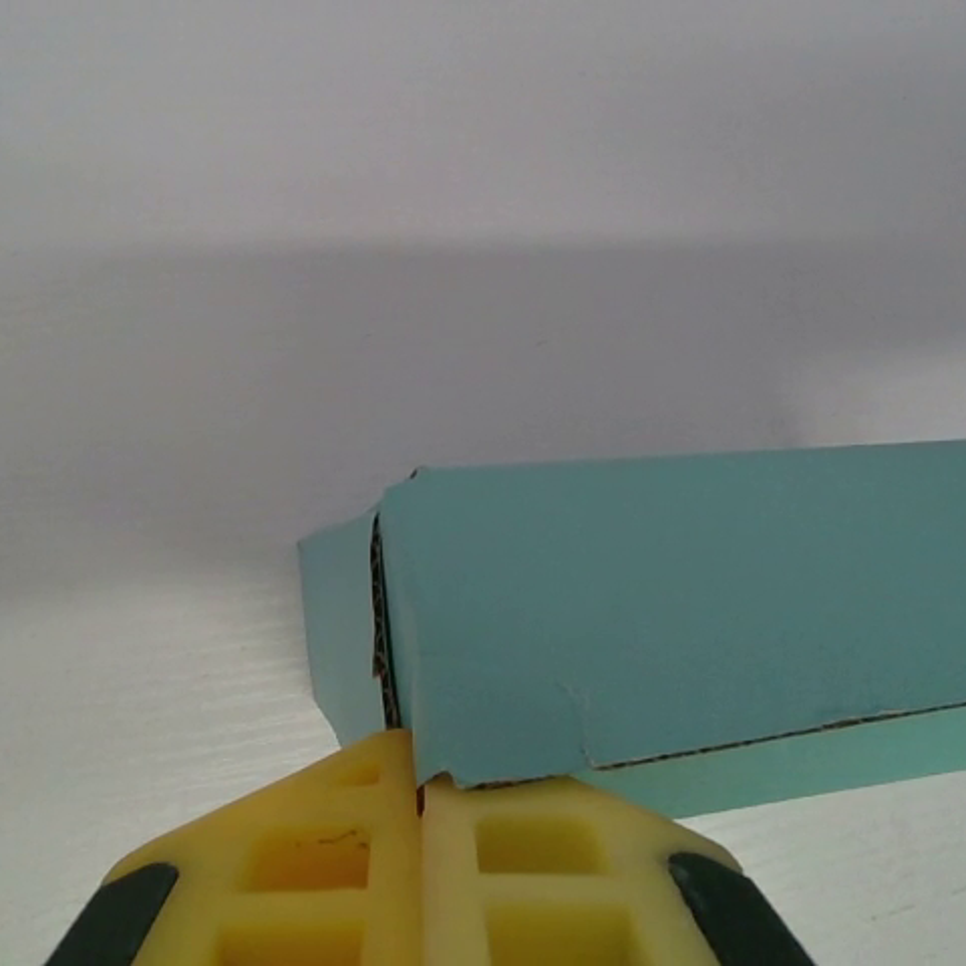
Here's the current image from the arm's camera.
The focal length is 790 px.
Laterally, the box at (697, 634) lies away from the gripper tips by 3.2cm to the right.
